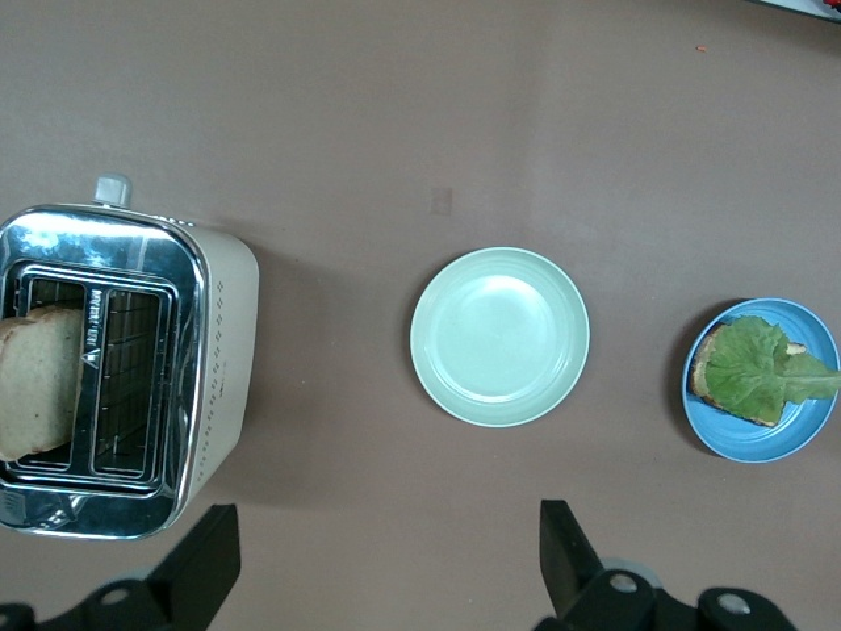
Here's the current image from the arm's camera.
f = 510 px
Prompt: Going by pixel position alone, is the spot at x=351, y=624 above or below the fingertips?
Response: below

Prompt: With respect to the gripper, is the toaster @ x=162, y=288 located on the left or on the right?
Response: left

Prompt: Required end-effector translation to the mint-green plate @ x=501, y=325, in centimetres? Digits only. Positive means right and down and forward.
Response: 9.5, -2.2, 41.1

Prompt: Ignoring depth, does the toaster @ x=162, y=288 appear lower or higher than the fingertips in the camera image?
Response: higher

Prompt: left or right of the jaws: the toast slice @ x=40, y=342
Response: left

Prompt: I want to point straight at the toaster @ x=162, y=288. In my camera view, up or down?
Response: up

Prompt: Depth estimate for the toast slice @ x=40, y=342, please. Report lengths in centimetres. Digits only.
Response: 35.1

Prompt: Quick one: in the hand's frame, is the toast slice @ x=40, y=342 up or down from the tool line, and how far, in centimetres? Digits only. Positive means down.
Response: -3.1

